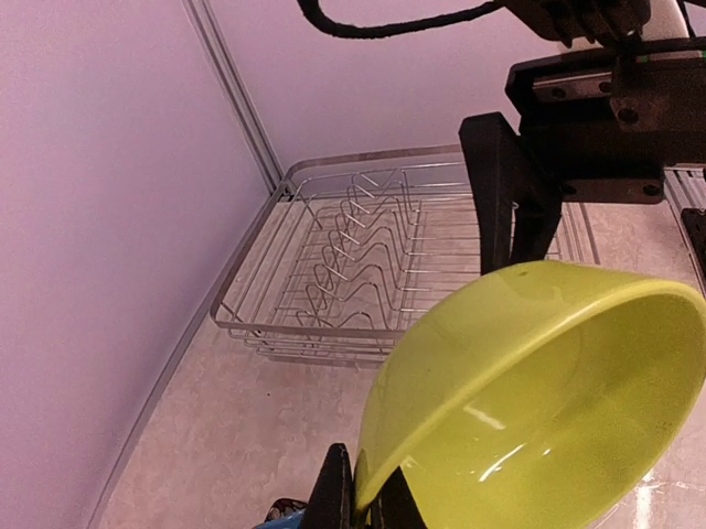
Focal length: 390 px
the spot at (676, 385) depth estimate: 0.09 m
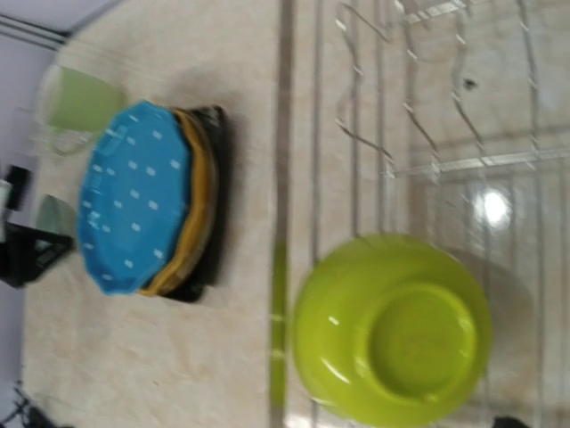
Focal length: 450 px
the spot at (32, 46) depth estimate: 0.87 m
